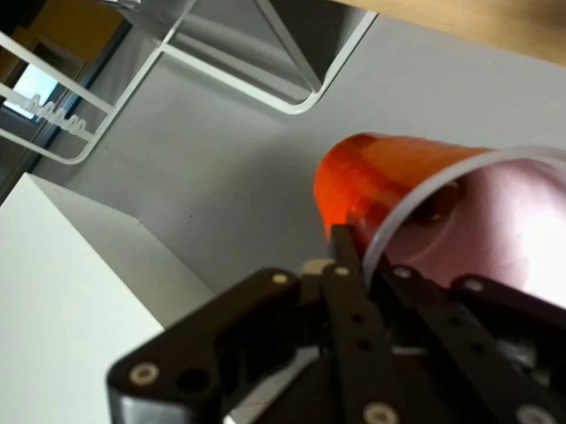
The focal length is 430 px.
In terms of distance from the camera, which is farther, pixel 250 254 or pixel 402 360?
pixel 250 254

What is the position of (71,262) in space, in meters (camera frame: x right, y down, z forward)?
(-0.328, 0.078, 0.655)

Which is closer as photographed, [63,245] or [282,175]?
[63,245]

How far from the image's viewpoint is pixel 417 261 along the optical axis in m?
0.227

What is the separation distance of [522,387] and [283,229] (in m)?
0.747

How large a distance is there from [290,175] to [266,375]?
734mm

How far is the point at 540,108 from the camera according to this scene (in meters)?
0.625

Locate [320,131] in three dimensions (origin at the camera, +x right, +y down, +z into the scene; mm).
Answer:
(70, -153, 821)

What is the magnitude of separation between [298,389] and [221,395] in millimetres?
17

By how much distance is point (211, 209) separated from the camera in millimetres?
912

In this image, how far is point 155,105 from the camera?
105.1cm

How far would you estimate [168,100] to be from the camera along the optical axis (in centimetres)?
103.4

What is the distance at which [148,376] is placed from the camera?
84 millimetres

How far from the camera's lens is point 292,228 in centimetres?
81.4

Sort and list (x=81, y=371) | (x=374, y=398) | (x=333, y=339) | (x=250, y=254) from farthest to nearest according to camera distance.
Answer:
1. (x=250, y=254)
2. (x=81, y=371)
3. (x=333, y=339)
4. (x=374, y=398)

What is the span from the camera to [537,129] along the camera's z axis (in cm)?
62.8

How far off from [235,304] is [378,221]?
60 millimetres

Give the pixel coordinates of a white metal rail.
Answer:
(236, 83)
